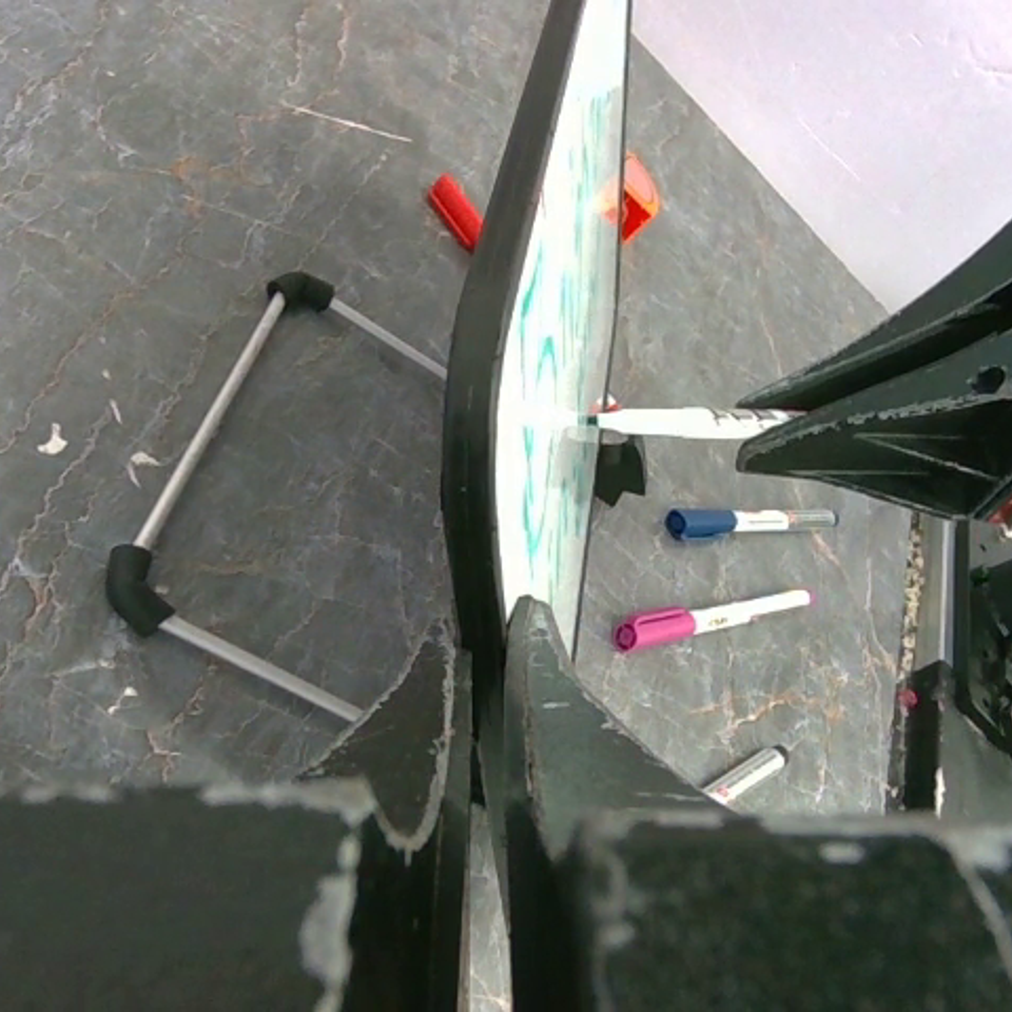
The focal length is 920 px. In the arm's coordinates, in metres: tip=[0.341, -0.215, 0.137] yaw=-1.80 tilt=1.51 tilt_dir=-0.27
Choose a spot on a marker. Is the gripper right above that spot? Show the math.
Marker: at (656, 627)
Spot straight below the gripper: (228, 823)
Error right in the image ≈ 0.157 m
Error up in the image ≈ 0.102 m
Image right, in the arm's axes = (cos(yaw), sin(yaw)) = (cos(-1.80), sin(-1.80)) = (-0.227, -0.974)
Image up, in the arm's axes = (-sin(yaw), cos(yaw)) = (0.974, -0.227)
Move = error right * image right + error up * image up = 0.157 * (-0.227, -0.974) + 0.102 * (0.974, -0.227) = (0.064, -0.176) m
Goal = tip + move = (0.341, -0.215) + (0.064, -0.176) = (0.405, -0.391) m
Distance to move = sqrt(0.064^2 + (-0.176)^2) = 0.187 m
Lined up (within 0.02 m)? 0.187 >= 0.02, so no
